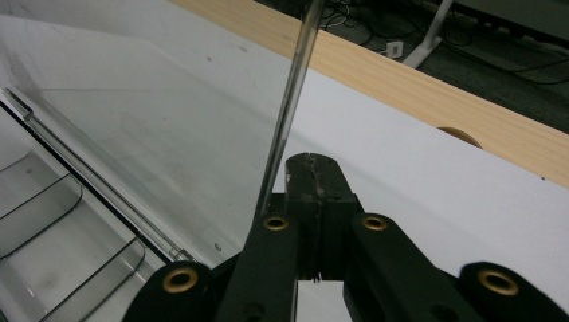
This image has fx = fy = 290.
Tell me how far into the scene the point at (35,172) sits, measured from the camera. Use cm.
Approximately 18.6 cm
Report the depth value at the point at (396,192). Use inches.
Approximately 7.6 in
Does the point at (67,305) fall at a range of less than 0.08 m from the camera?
Nope
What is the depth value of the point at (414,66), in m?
Approximately 1.276 m
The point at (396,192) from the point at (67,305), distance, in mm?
Approximately 185 mm
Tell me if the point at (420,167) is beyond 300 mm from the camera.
Nope
